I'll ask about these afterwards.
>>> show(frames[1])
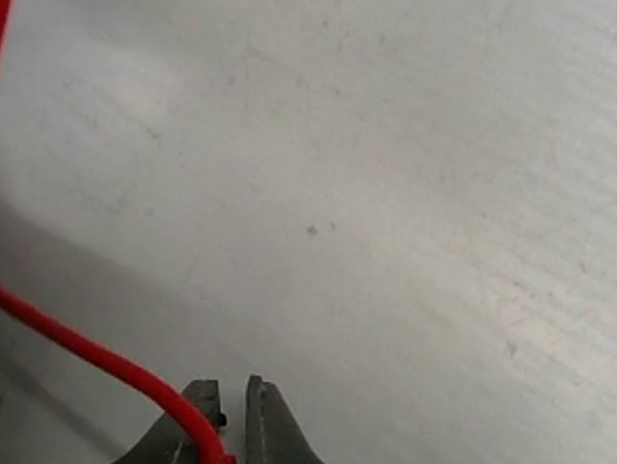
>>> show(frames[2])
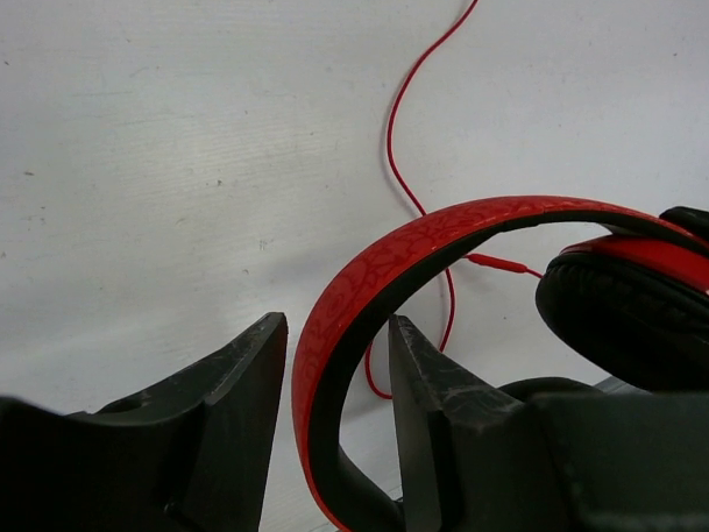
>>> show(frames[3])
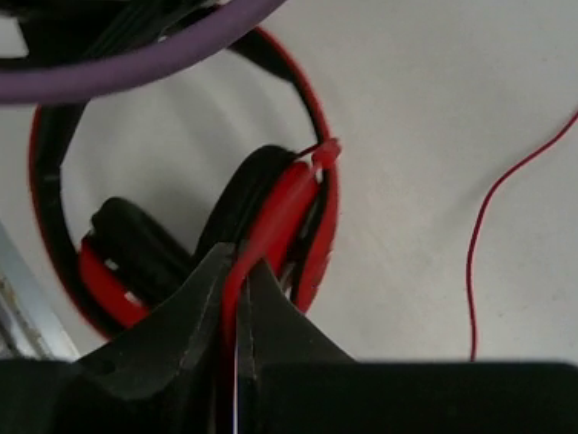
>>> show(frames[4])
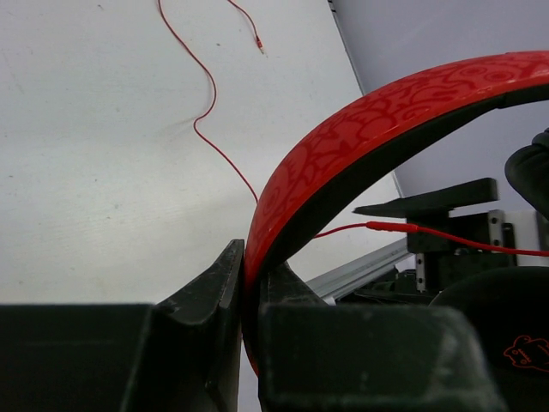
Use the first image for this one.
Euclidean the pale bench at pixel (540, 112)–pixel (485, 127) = 1.0 centimeters
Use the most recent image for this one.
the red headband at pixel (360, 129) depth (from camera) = 8.7 centimeters
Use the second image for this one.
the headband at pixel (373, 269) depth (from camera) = 15.8 centimeters
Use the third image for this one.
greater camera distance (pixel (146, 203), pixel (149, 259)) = Pixel (146, 203)
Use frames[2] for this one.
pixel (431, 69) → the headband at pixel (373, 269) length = 23.1 centimeters
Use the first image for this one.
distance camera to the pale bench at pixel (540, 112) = 15.4 centimeters
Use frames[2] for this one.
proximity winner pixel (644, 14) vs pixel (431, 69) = Pixel (431, 69)
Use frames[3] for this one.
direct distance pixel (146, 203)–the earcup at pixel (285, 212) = 15.3 centimeters
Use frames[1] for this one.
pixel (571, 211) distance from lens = 14.9 centimeters
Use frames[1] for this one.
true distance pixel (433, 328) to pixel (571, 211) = 3.2 centimeters
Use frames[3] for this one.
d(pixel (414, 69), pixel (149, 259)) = 22.5 centimeters
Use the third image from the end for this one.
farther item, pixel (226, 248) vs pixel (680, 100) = Pixel (680, 100)
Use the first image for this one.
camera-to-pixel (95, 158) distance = 16.9 centimeters
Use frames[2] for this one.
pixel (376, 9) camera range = 30.9 centimeters
